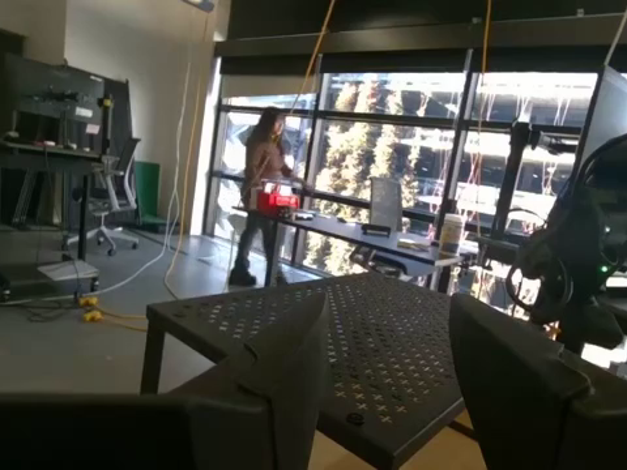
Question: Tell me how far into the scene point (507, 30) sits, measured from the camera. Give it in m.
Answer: 2.937 m.

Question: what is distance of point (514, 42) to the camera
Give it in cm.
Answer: 291.1 cm.

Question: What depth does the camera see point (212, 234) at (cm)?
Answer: 501.2 cm, roughly.

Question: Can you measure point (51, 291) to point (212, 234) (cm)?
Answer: approx 229.1 cm

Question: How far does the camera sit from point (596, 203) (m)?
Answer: Depth: 0.429 m.

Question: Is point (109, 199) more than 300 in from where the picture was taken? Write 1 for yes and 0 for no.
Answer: 0

